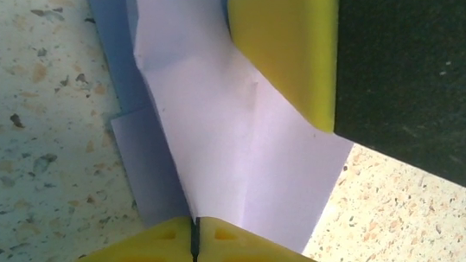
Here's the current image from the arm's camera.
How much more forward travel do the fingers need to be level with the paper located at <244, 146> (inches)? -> around 0.8 inches
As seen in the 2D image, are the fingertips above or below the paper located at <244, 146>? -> below
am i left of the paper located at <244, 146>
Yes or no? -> yes
